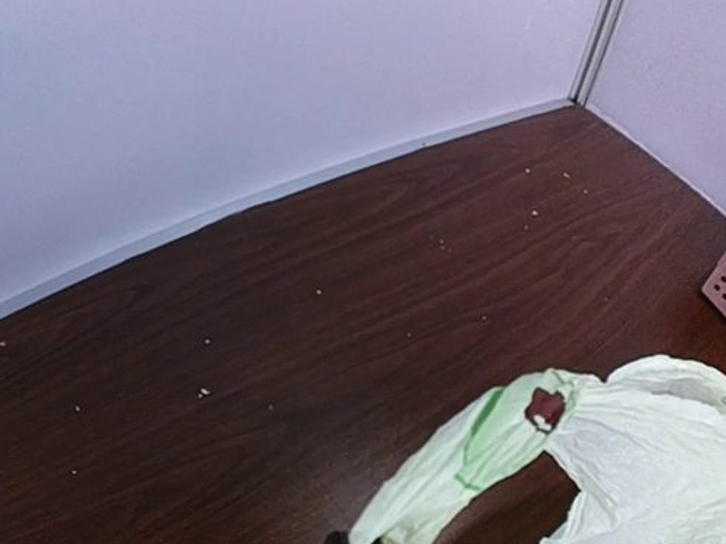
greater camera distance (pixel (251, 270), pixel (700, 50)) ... pixel (700, 50)
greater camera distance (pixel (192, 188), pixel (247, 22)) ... pixel (192, 188)
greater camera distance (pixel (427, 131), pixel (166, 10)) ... pixel (427, 131)
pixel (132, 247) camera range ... 46.6 cm
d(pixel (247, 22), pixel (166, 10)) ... 7.8 cm
